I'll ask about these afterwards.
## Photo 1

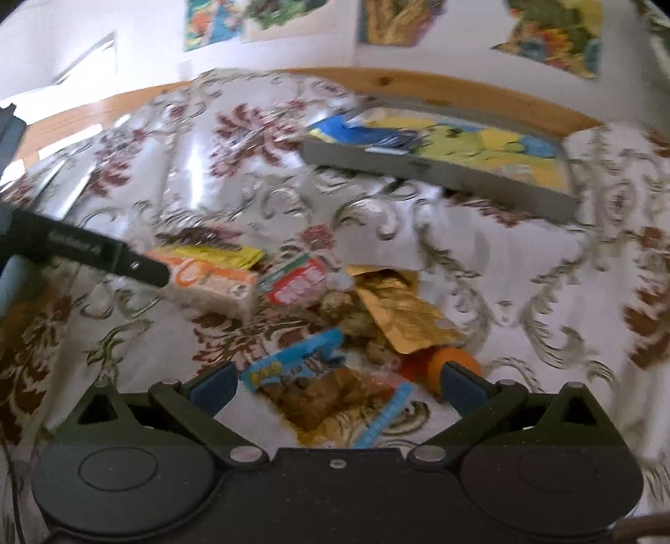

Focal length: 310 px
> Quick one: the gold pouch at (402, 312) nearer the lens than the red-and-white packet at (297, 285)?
Yes
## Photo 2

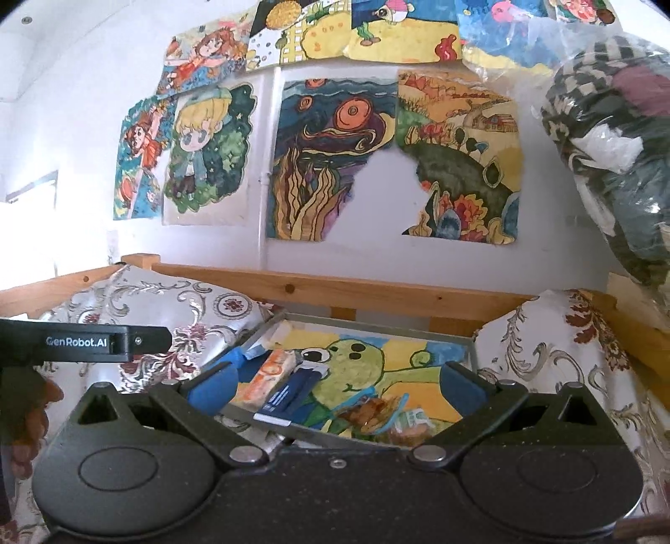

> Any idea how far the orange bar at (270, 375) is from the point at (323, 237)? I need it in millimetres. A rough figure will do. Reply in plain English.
Straight-line distance, the orange bar at (270, 375) to the point at (323, 237): 324 mm.
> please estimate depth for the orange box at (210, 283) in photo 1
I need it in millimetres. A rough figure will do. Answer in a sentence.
The range from the camera to the orange box at (210, 283) in photo 1 is 236 mm.
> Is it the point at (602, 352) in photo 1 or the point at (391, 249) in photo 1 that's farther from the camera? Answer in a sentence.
Between the point at (602, 352) in photo 1 and the point at (391, 249) in photo 1, the more distant from the lens is the point at (391, 249) in photo 1.
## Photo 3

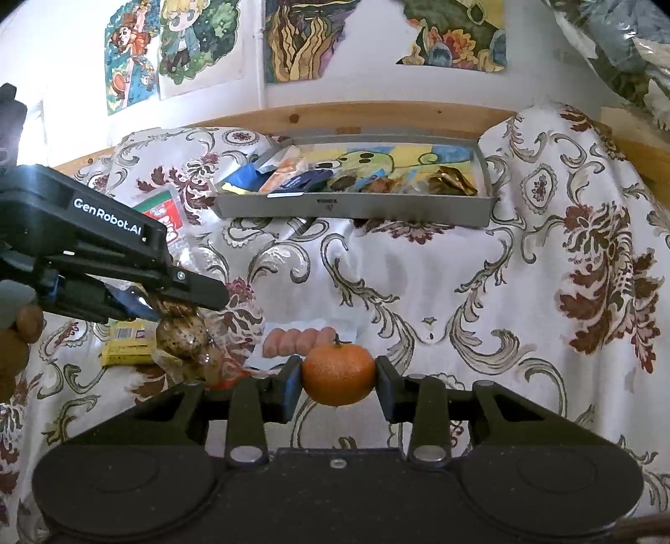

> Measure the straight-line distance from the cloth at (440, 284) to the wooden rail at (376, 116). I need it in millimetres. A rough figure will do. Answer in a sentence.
Measured point to point, the cloth at (440, 284) and the wooden rail at (376, 116) are 407 mm apart.
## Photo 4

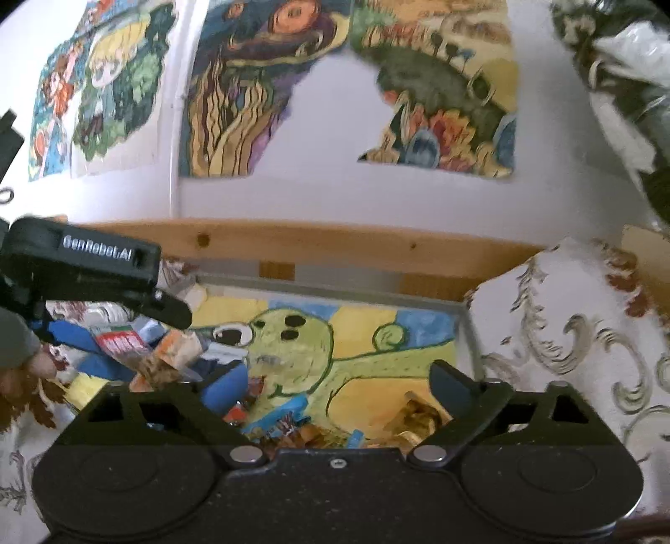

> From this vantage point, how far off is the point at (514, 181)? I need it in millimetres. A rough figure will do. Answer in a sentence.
As far as I can tell, the point at (514, 181) is 403 mm from the camera.
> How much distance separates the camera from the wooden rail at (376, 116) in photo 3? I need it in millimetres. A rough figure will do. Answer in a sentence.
The wooden rail at (376, 116) in photo 3 sits 526 mm from the camera.
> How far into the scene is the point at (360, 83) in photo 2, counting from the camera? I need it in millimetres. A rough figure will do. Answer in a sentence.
The distance from the camera to the point at (360, 83) in photo 2 is 560 mm.
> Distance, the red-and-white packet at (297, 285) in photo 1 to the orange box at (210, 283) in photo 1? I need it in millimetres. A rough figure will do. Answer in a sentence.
As the crow flies, the red-and-white packet at (297, 285) in photo 1 to the orange box at (210, 283) in photo 1 is 72 mm.
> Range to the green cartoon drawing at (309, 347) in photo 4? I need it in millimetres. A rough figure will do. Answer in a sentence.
The depth at the green cartoon drawing at (309, 347) in photo 4 is 319 mm.
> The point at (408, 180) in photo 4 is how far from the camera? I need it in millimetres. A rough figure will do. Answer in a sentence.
Seen from the camera, the point at (408, 180) in photo 4 lies at a depth of 422 mm.
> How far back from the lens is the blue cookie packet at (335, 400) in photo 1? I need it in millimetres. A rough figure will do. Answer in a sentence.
Relative to the camera, the blue cookie packet at (335, 400) in photo 1 sits at a depth of 175 mm.
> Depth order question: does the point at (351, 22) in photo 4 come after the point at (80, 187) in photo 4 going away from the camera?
No
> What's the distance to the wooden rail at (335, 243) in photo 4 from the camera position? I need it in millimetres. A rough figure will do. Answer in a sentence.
Seen from the camera, the wooden rail at (335, 243) in photo 4 lies at a depth of 391 mm.
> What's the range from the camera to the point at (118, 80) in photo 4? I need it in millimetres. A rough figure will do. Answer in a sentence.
The depth of the point at (118, 80) in photo 4 is 386 mm.
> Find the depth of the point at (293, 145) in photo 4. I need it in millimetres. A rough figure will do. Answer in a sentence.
The camera is separated from the point at (293, 145) in photo 4 by 419 mm.
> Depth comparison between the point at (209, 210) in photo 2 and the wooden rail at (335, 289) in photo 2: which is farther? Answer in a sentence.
From the camera's viewpoint, the farther of the point at (209, 210) in photo 2 and the wooden rail at (335, 289) in photo 2 is the point at (209, 210) in photo 2.
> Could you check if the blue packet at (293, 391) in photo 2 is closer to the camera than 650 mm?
Yes
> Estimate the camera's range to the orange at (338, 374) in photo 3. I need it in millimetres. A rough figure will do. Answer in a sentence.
The depth at the orange at (338, 374) in photo 3 is 117 mm.
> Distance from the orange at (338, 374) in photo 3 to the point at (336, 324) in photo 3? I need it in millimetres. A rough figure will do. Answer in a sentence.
The orange at (338, 374) in photo 3 lies at a distance from the point at (336, 324) in photo 3 of about 154 mm.
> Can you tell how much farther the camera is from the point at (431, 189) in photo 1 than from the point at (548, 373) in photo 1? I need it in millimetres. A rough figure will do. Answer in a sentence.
From the camera, the point at (431, 189) in photo 1 is more distant than the point at (548, 373) in photo 1 by 136 mm.
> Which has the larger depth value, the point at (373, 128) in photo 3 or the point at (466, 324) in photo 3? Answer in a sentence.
Of the two, the point at (373, 128) in photo 3 and the point at (466, 324) in photo 3, the farther is the point at (373, 128) in photo 3.
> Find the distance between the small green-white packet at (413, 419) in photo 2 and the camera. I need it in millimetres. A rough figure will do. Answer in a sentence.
The z-distance from the camera to the small green-white packet at (413, 419) in photo 2 is 325 mm.
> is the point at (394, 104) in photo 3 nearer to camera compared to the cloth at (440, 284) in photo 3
No
